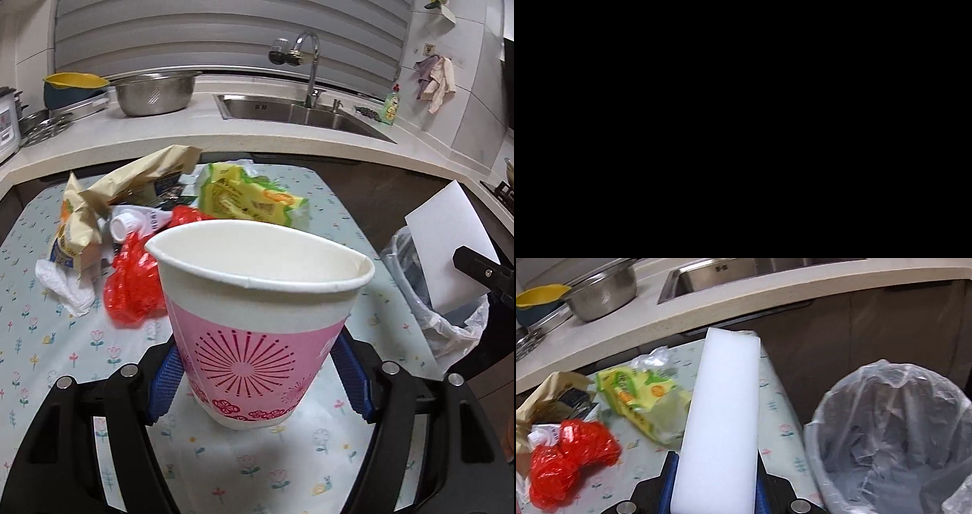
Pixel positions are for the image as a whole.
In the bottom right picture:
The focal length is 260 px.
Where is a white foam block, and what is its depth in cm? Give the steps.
Location: (720, 432)
Endpoints: (684, 432), (757, 436)
Size in the image = √((757 - 684)² + (436 - 432)²) = 73 px
Physical size ≈ 2.9 cm
Depth = focal length × physical size / size in the image = 260 × 2.9 / 73 = 10.3 cm
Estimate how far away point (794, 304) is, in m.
0.514
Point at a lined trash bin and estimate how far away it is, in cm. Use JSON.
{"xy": [900, 448], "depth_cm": 37.7}
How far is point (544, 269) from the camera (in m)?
0.908
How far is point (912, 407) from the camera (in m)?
0.311
